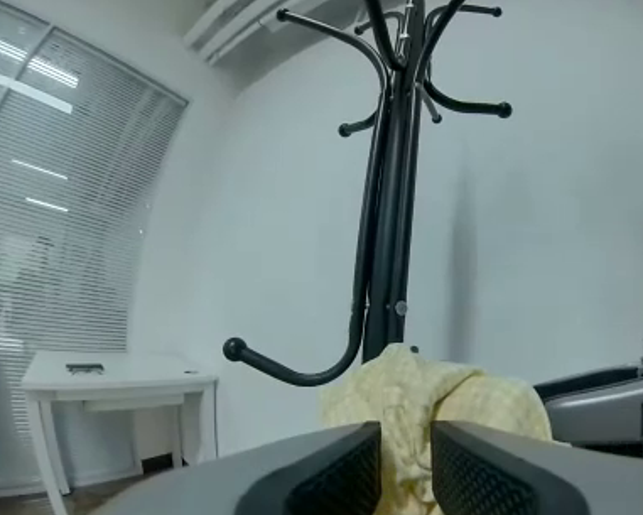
Find the depth of the surface at column 500, row 159.
Options: 0.6 m | 0.3 m
0.6 m
What's the distance from my viewpoint to the surface at column 286, row 134?
Options: 1.3 m | 0.4 m | 0.7 m | 0.2 m
1.3 m
Distance from the surface at column 422, row 146 to the surface at column 189, row 399?
Options: 1.5 m | 1.0 m
1.5 m
Which lies at a shorter distance from the camera: the surface at column 422, row 146 or the surface at column 189, row 399?
Options: the surface at column 189, row 399 | the surface at column 422, row 146
the surface at column 422, row 146
Report the depth value at the surface at column 194, row 284.
Options: 1.5 m | 2.7 m
1.5 m
How far do you reckon the surface at column 387, row 254 is from the surface at column 286, row 134?
Options: 0.7 m | 2.3 m | 4.1 m | 1.3 m
1.3 m
What's the distance to the surface at column 250, row 173 from the camera position?
Options: 0.7 m | 2.7 m | 1.4 m
1.4 m
Guess how far the surface at column 387, row 254 is from the lens.
Options: 0.5 m | 0.2 m | 0.1 m
0.2 m
